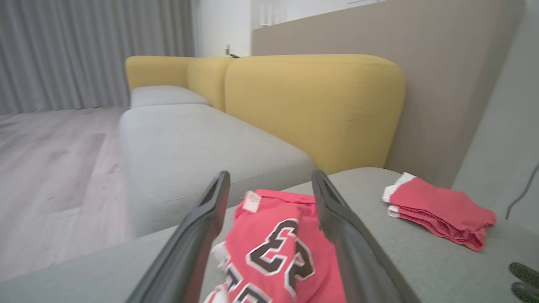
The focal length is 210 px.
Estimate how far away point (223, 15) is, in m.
2.04
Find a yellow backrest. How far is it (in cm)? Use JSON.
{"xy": [322, 100], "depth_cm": 71.0}
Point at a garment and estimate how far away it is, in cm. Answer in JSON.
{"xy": [278, 251], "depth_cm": 21.6}
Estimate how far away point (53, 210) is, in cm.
86.8
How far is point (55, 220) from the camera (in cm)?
81.6
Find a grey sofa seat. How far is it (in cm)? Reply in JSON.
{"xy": [154, 97], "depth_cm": 161.6}
